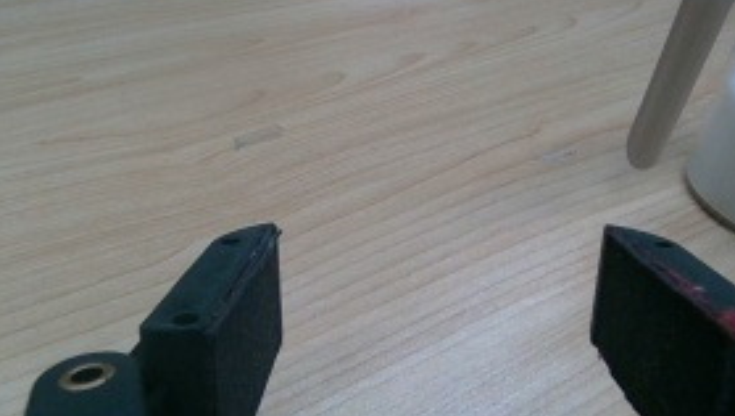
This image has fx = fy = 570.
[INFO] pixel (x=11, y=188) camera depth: 217 millimeters
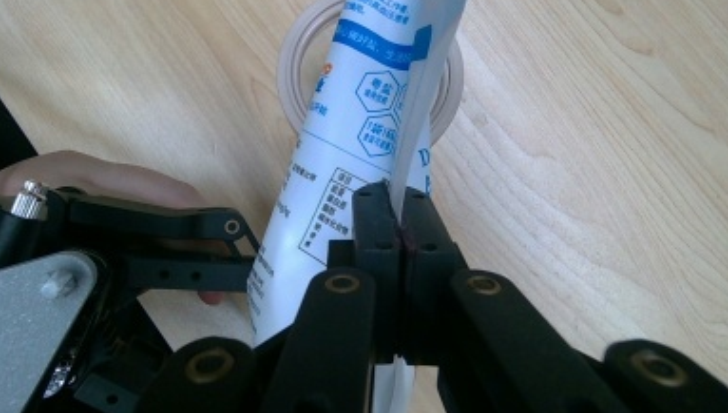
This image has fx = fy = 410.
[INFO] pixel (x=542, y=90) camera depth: 270 millimeters
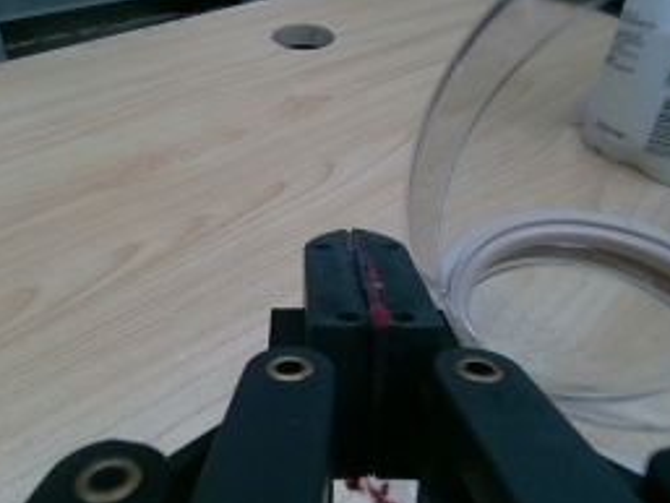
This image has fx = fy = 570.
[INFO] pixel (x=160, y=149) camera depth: 322 millimeters
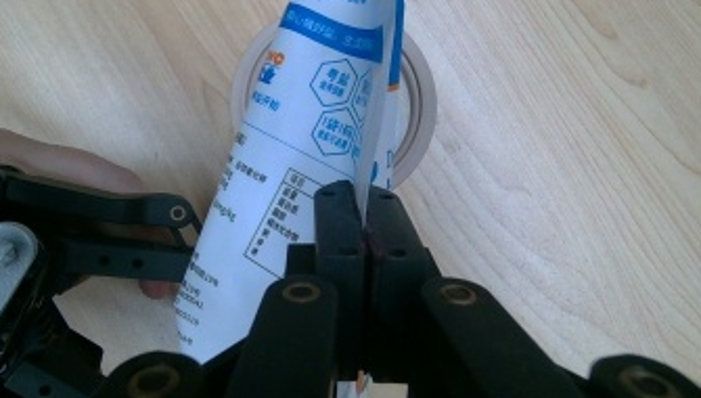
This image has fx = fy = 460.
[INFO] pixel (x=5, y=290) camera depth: 87 millimeters
